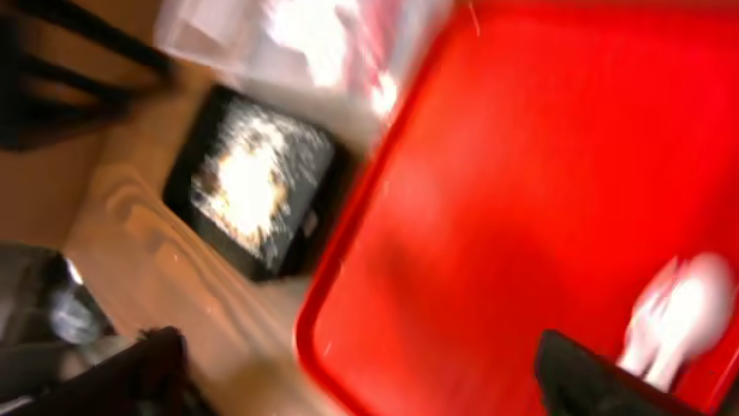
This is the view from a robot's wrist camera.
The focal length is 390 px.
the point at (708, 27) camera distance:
27.4 cm.
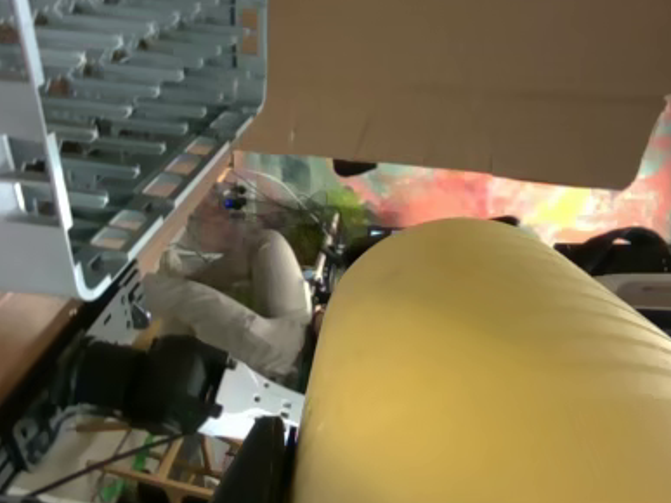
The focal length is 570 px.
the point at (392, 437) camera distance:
6.2 cm.
